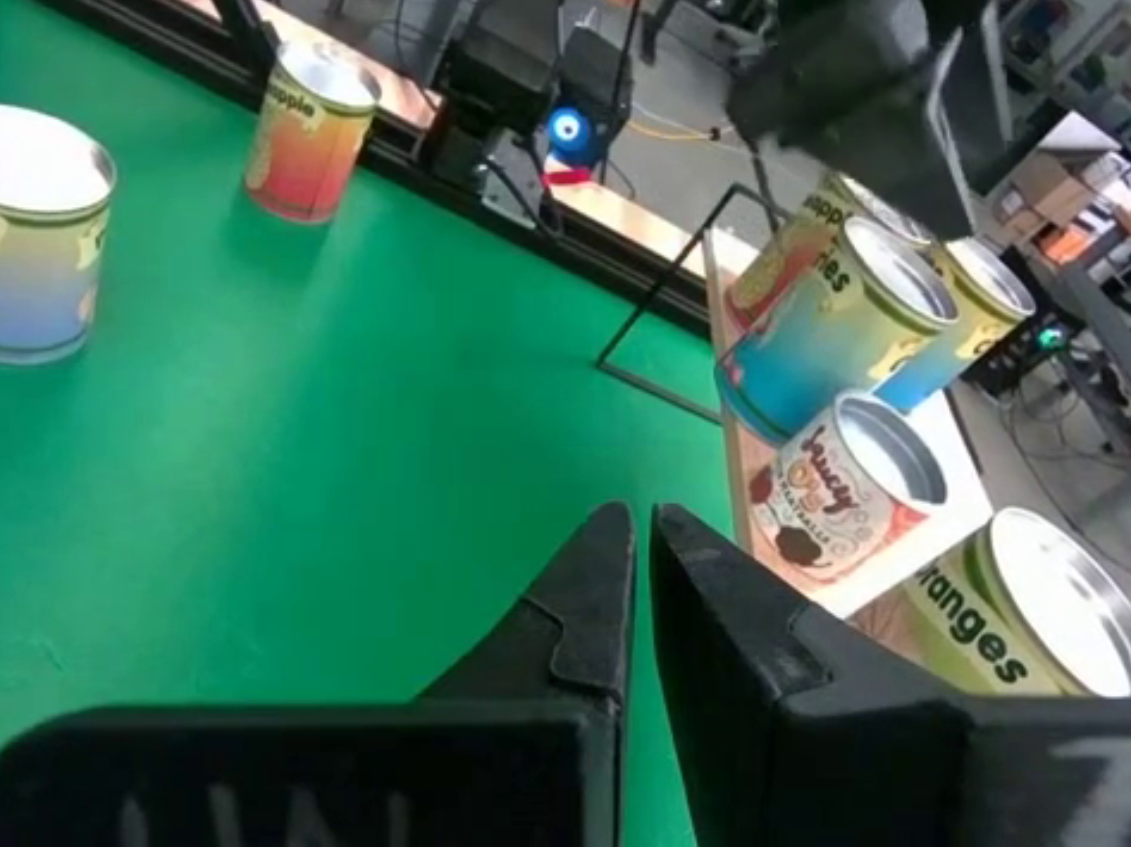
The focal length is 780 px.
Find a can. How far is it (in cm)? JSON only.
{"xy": [17, 168], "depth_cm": 32.8}
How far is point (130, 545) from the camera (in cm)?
35.2
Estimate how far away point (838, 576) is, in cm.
34.0
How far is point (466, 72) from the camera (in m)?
0.58
